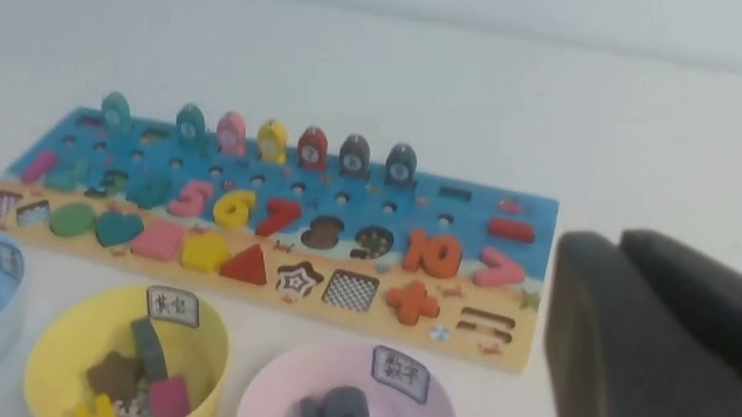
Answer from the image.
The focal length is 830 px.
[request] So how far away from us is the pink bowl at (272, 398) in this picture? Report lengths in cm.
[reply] 48.0 centimeters
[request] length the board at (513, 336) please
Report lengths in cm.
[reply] 44.2 centimeters
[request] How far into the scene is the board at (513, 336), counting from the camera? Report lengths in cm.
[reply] 53.5 centimeters
